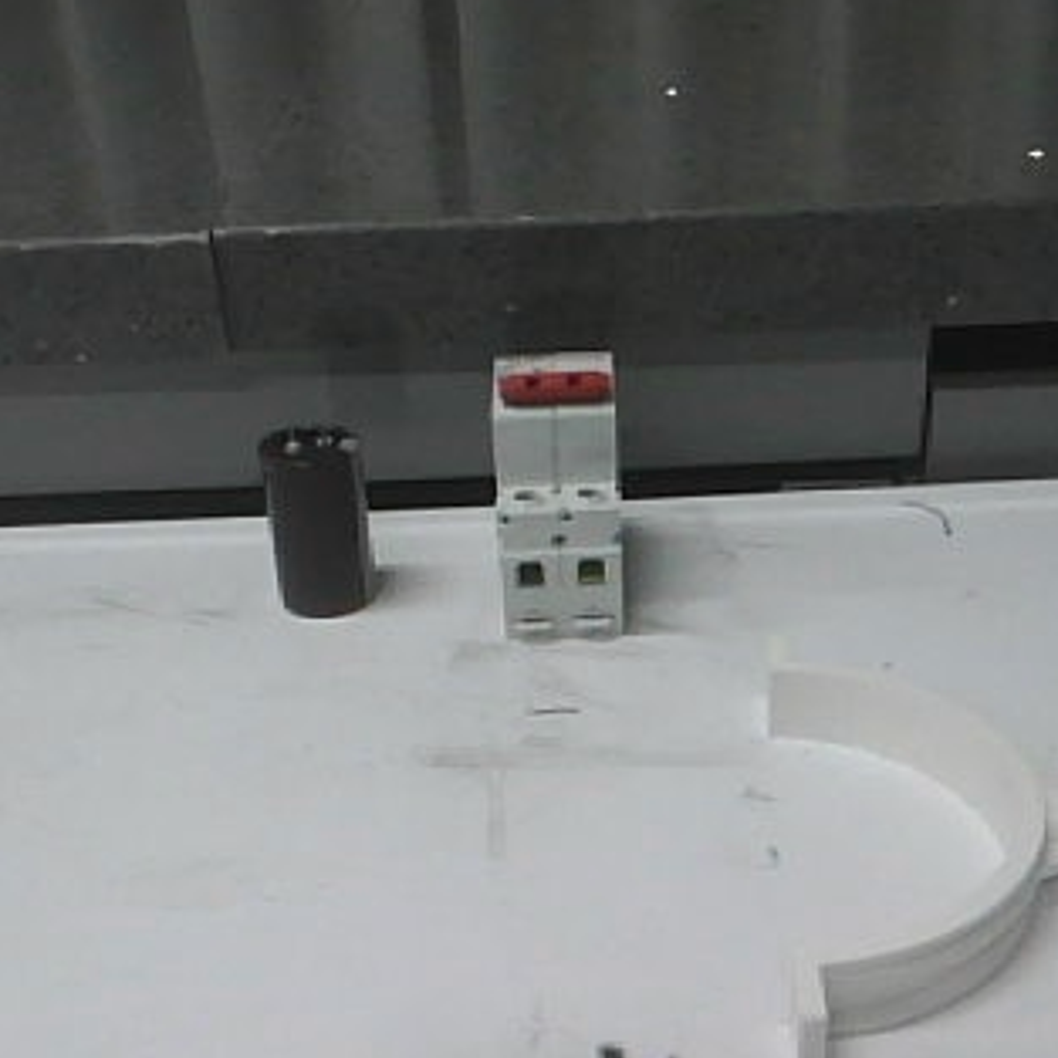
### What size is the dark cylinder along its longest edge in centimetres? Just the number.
5.6

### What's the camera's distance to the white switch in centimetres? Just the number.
46.9

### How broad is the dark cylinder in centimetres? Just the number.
2.8

